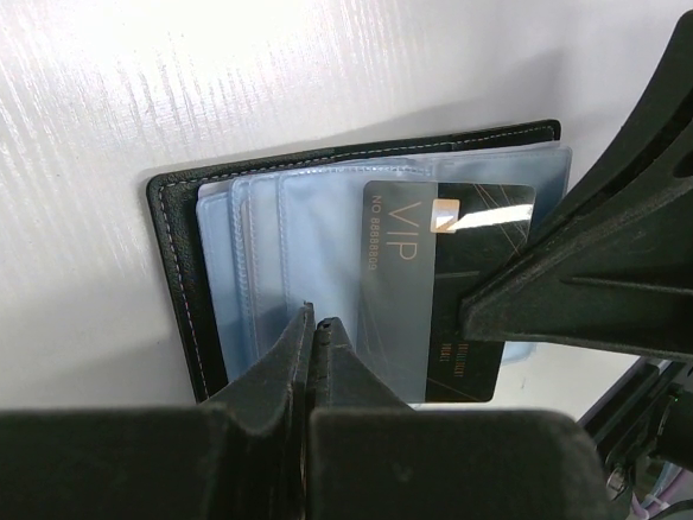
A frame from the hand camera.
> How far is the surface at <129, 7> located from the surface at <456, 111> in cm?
12.4cm
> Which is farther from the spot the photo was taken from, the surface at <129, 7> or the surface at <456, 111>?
I think the surface at <456, 111>.
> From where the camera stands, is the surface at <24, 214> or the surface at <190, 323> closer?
The surface at <24, 214>, it seems.
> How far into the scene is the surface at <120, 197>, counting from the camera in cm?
The surface at <120, 197> sits about 12.3cm away.
